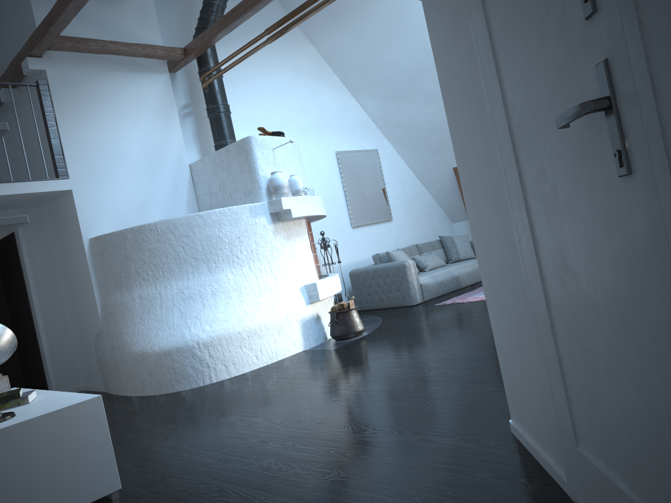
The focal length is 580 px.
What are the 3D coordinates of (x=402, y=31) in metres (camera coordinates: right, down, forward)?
(0.94, -3.06, 8.09)

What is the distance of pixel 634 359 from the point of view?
1.23 m

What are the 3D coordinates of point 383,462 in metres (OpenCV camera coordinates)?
(0.21, 0.93, 2.56)

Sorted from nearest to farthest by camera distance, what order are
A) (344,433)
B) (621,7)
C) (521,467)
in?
1. (621,7)
2. (521,467)
3. (344,433)

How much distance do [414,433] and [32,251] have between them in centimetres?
524

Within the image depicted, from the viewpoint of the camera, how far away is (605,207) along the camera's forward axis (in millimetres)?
1207

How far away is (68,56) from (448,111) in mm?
5059

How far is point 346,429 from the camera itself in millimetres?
3126

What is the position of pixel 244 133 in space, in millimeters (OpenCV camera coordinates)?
(-1220, -1579, 7756)

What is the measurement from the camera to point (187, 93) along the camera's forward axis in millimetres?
7235

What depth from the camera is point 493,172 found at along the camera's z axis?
203 cm

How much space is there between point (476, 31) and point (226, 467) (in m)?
2.31

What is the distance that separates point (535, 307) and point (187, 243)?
437 centimetres

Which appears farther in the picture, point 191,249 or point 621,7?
point 191,249

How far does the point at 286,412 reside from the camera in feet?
12.2

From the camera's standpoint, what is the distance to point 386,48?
8399mm

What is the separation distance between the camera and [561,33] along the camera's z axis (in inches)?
48.7

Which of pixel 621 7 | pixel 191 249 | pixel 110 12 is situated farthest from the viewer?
pixel 110 12

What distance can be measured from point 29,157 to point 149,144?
54.1 inches

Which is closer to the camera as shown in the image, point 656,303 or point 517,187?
point 656,303

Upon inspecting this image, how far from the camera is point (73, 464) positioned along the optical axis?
271 cm

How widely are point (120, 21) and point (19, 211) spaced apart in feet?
7.84
